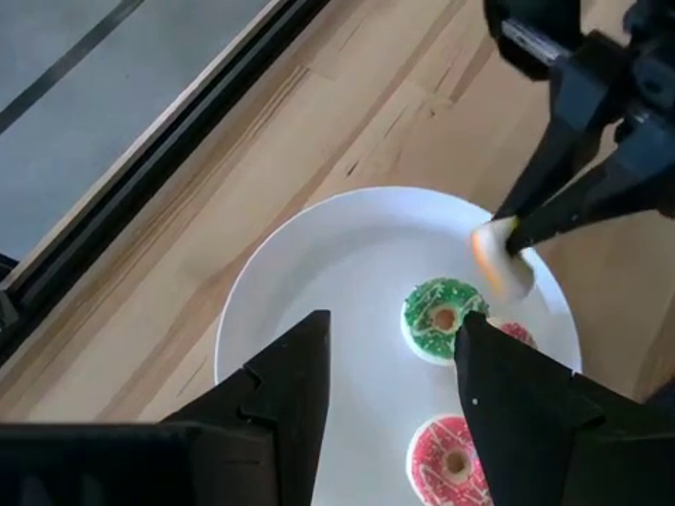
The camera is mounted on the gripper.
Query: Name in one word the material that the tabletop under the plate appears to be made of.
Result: Wood
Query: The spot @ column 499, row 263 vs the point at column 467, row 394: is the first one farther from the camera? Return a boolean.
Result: true
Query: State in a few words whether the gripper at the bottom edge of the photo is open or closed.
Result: It is open
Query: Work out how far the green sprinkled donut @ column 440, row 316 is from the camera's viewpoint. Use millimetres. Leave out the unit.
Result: 266
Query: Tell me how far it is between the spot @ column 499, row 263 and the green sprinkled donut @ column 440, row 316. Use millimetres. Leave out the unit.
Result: 71
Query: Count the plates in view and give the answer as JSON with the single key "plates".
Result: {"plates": 1}
